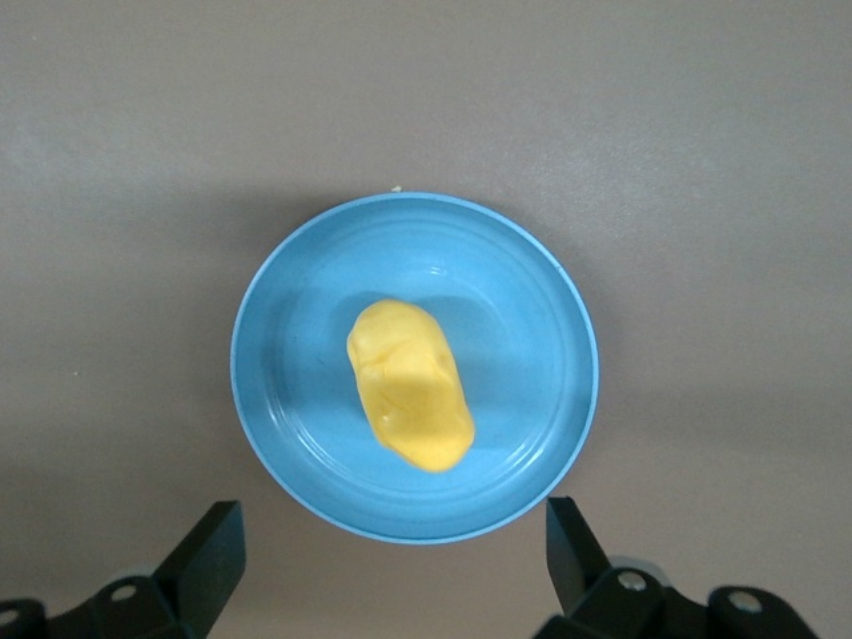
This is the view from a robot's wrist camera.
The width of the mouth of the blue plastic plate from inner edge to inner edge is 189 millimetres.
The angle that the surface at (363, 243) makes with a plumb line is 72°.
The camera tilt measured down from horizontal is 77°.
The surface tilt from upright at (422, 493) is 74°.
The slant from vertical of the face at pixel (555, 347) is 69°.
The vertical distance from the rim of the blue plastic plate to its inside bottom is 20 millimetres.
